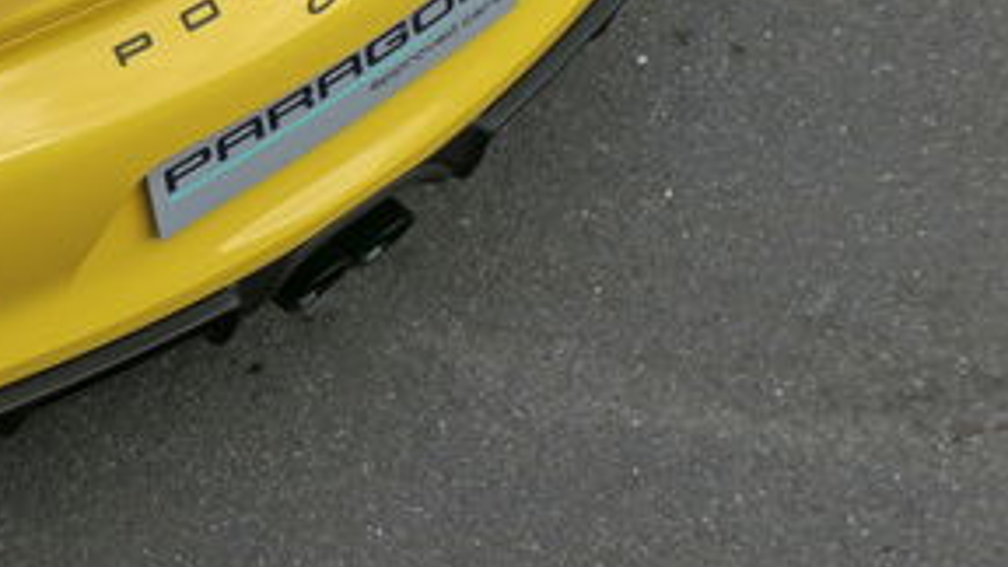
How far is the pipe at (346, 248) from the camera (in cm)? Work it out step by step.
Edge pixels: (278, 303), (410, 208)
Physical size ≈ 18.4 cm
Apparent size = sqrt((410 - 278)^2 + (303 - 208)^2) = 163 px
Focal length ≈ 4920 px
Distance from the camera = focal length * physical size / apparent size = 4920 * 18.4 / 163 = 555.4 cm
